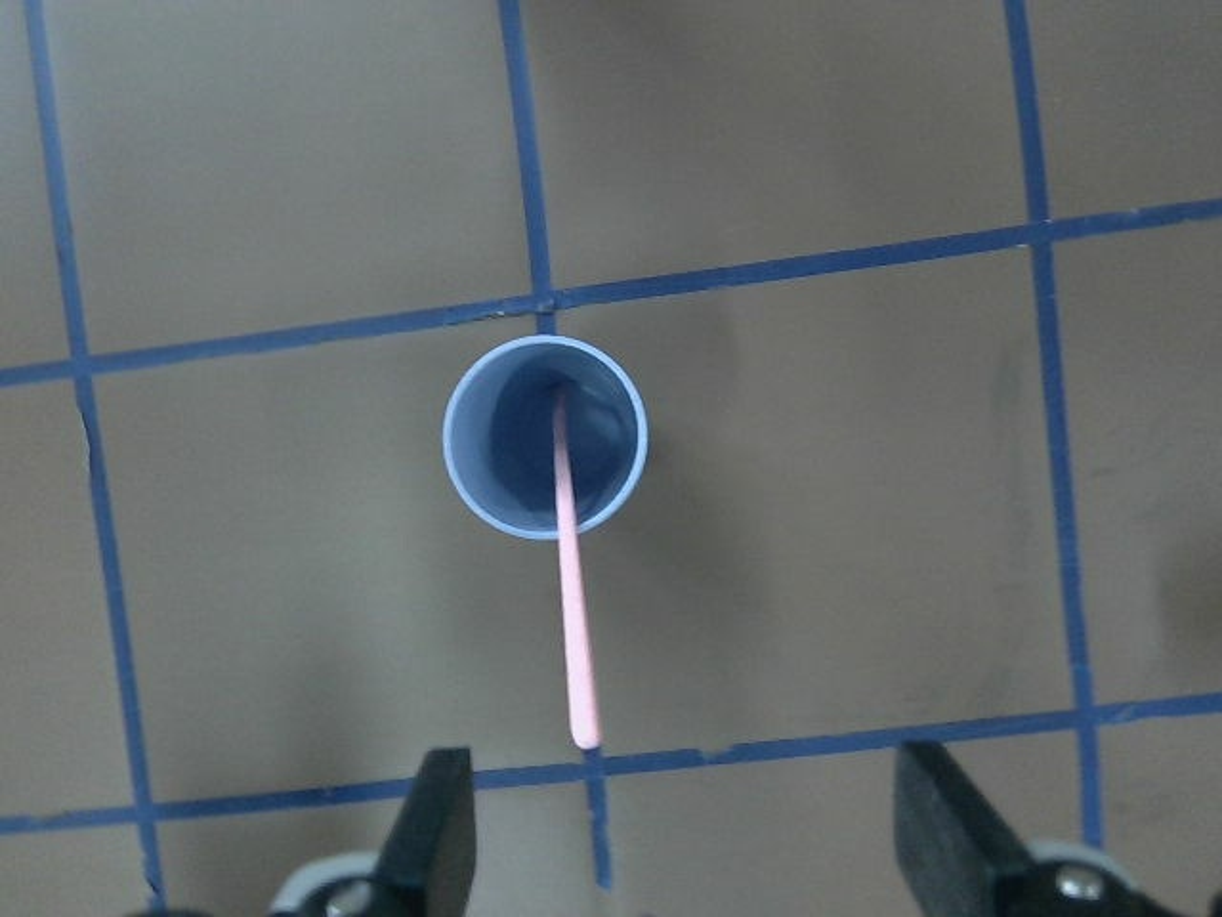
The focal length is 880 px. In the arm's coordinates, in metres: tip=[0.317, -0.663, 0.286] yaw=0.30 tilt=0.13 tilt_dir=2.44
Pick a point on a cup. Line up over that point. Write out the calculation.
Cup: at (547, 436)
Going straight down, the gripper lands at: (680, 582)
Error right in the picture: about -0.066 m
Error up in the picture: about 0.075 m
Picture right, in the arm's axes = (cos(yaw), sin(yaw)) = (cos(0.30), sin(0.30)) = (0.955, 0.296)
Picture up, in the arm's axes = (-sin(yaw), cos(yaw)) = (-0.296, 0.955)
Move = error right * picture right + error up * picture up = -0.066 * (0.955, 0.296) + 0.075 * (-0.296, 0.955) = (-0.085, 0.052) m
New position = tip + move = (0.317, -0.663) + (-0.085, 0.052) = (0.232, -0.611) m
Length of the move = sqrt((-0.085)^2 + 0.052^2) = 0.100 m
Lined up before the move (within 0.02 m)? 0.100 >= 0.02, so no
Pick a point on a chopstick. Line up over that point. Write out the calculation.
Chopstick: at (573, 614)
Going straight down, the gripper lands at: (680, 582)
Error right in the picture: about -0.041 m
Error up in the picture: about 0.002 m
Picture right, in the arm's axes = (cos(yaw), sin(yaw)) = (cos(0.30), sin(0.30)) = (0.955, 0.296)
Picture up, in the arm's axes = (-sin(yaw), cos(yaw)) = (-0.296, 0.955)
Move = error right * picture right + error up * picture up = -0.041 * (0.955, 0.296) + 0.002 * (-0.296, 0.955) = (-0.040, -0.010) m
New position = tip + move = (0.317, -0.663) + (-0.040, -0.010) = (0.277, -0.673) m
Length of the move = sqrt((-0.040)^2 + (-0.010)^2) = 0.041 m
Lined up before the move (within 0.02 m)? 0.041 >= 0.02, so no
